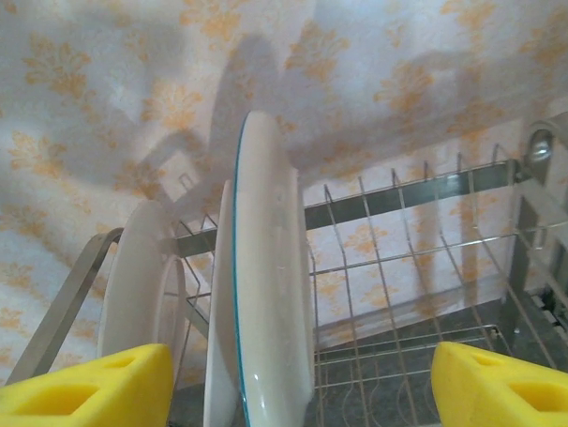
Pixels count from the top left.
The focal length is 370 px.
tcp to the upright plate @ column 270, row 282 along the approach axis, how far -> around 4.2 centimeters
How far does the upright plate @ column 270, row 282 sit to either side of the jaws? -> left: 1.2 centimeters
